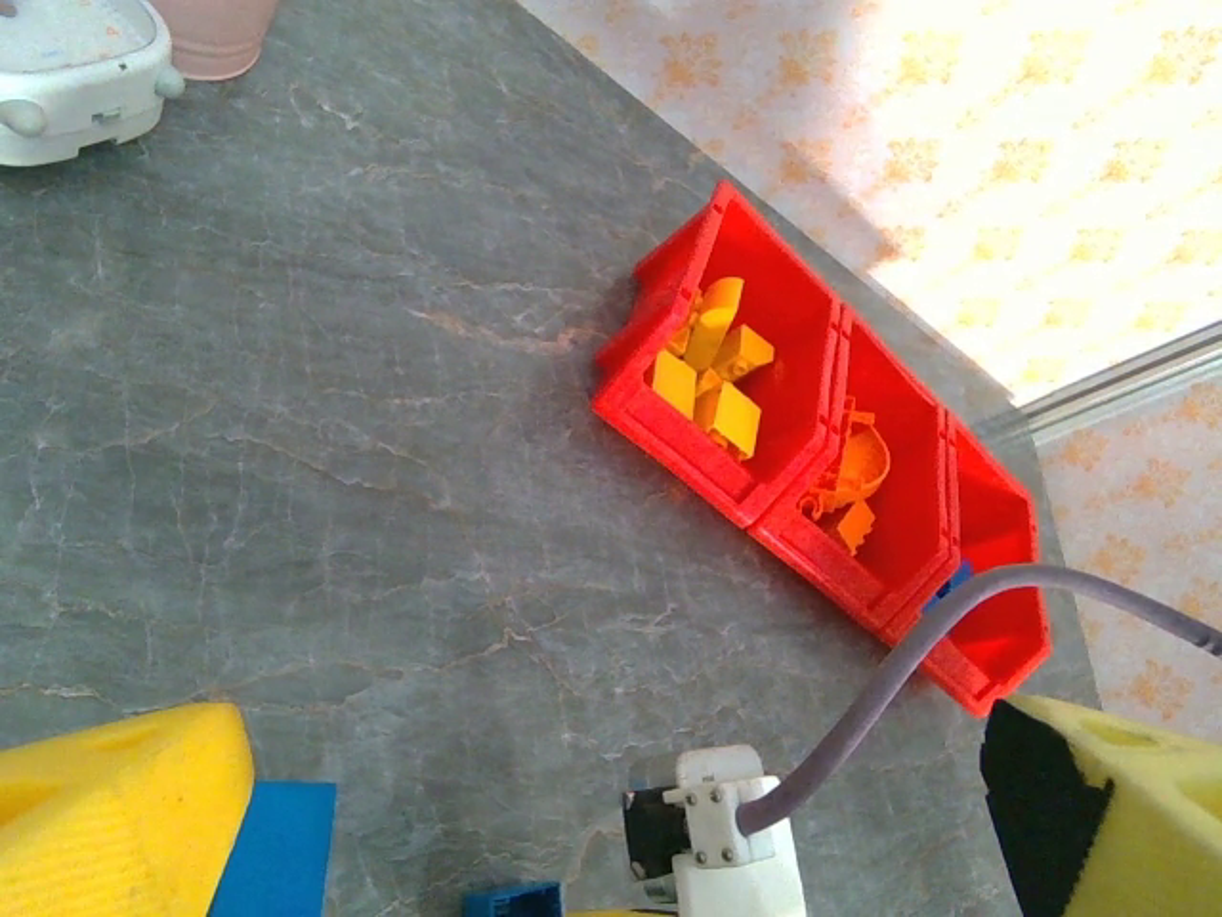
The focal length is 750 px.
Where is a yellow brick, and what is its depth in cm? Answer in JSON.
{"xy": [728, 415], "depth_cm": 43.1}
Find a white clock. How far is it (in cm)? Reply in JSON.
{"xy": [86, 75], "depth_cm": 26.6}
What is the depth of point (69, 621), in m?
0.242
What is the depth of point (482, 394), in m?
0.386
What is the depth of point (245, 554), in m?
0.284
